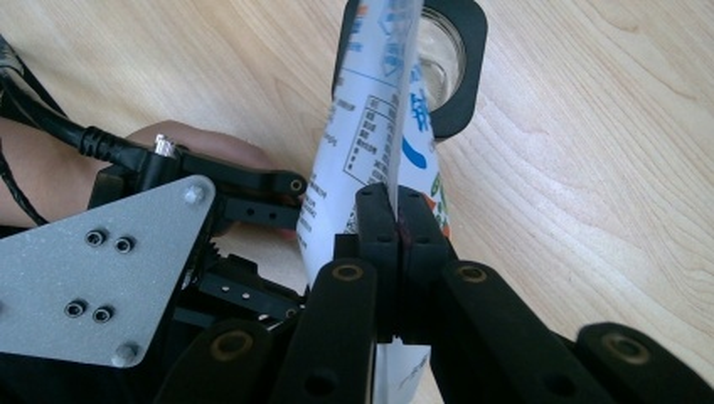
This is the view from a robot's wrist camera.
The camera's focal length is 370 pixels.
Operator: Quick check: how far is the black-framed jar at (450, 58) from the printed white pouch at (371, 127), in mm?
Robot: 125mm.
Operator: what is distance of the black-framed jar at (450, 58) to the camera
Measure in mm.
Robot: 211mm.
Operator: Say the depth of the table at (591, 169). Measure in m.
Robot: 0.263m.
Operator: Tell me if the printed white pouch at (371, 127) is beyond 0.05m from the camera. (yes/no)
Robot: Yes.
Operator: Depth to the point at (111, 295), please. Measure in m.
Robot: 0.115m.
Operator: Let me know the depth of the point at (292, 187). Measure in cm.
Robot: 17.1cm.
